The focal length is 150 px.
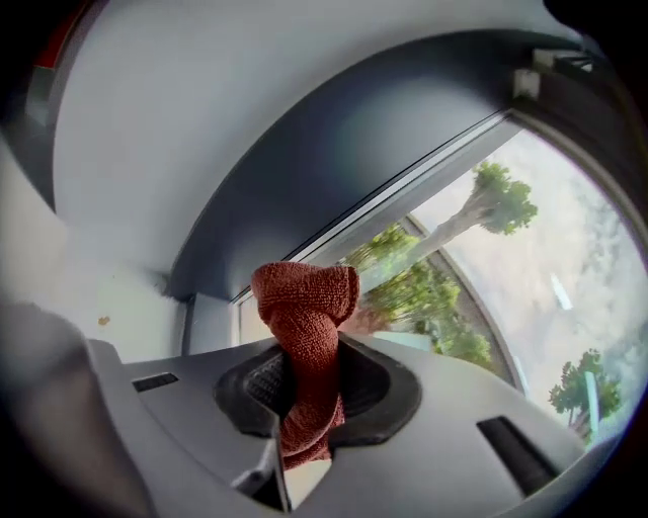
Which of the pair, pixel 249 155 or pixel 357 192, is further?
pixel 357 192

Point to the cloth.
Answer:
(305, 324)

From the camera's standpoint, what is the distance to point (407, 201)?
0.18m

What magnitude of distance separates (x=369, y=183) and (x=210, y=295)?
0.30 metres

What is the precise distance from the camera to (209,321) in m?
0.21

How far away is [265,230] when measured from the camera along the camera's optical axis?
17.9cm

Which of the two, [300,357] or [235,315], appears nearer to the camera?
[300,357]

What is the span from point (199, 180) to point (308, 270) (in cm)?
16.1

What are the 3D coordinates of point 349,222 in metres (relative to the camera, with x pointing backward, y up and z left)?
(-0.194, 0.042, -0.035)

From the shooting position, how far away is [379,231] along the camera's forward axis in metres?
0.19

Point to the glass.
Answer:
(527,263)

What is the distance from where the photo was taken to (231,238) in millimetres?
173

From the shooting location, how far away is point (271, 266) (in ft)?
0.31

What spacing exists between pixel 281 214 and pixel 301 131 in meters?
0.09

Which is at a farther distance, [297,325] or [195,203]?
[195,203]

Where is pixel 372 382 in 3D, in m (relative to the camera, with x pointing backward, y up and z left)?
(-0.061, -0.064, -0.024)

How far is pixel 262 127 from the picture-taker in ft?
0.39

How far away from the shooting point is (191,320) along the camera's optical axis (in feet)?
0.62

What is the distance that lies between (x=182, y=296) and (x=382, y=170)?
359 millimetres
